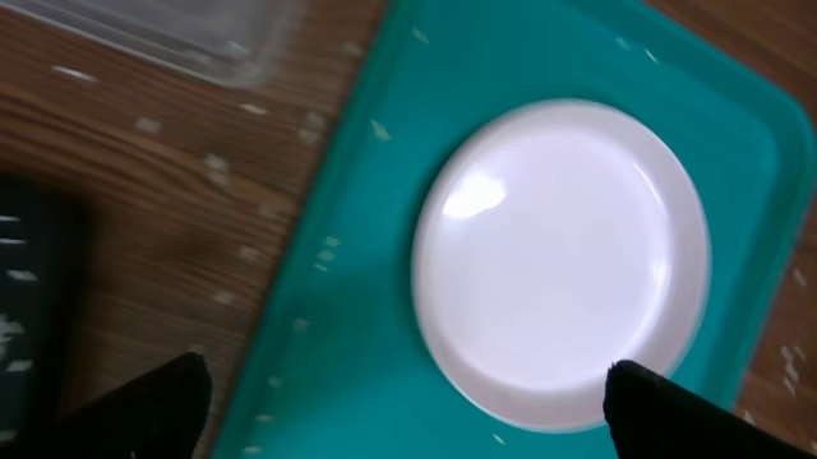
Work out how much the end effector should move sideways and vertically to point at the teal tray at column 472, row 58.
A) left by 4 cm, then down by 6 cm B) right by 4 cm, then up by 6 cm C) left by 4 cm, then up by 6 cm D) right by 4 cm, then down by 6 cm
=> B
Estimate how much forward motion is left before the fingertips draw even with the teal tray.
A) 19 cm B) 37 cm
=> A
